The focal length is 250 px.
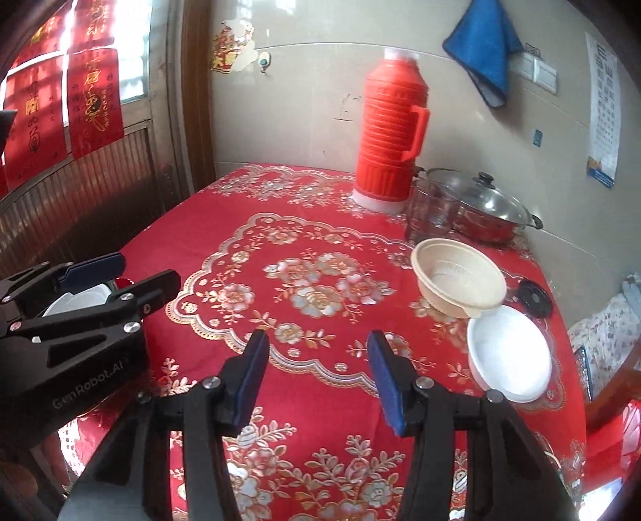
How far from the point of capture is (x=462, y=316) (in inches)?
10.70

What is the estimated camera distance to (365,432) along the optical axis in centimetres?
18.7

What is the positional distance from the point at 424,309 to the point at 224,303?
0.837 ft

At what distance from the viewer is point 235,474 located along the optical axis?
0.149 meters

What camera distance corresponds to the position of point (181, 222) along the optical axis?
0.440 m

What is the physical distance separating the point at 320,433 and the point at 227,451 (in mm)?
86

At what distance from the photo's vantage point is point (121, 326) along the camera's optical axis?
0.069 meters

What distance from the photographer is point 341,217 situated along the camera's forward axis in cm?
46.3

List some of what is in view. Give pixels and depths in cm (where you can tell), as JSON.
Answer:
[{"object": "white plate", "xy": [76, 301]}, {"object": "black round lid", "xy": [531, 297]}, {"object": "lidded steel pot", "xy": [485, 209]}, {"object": "white bowl", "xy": [509, 353], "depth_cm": 23.2}, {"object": "beige bowl", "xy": [457, 277], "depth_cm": 34.6}, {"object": "red thermos", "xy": [391, 132], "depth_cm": 38.5}]

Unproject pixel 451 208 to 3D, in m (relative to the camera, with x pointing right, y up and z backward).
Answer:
(0.210, 0.099, -0.339)

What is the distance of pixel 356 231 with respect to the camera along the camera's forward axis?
1.411 feet

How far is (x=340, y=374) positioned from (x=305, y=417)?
5.7 cm

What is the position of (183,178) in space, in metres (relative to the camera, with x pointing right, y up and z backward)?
(-0.461, 0.317, -0.716)

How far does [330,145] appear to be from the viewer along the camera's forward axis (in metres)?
0.640

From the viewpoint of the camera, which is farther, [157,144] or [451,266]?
[157,144]

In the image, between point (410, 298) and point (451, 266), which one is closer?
point (410, 298)

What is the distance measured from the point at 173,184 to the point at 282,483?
84.2 centimetres

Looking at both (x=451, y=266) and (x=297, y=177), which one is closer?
(x=451, y=266)
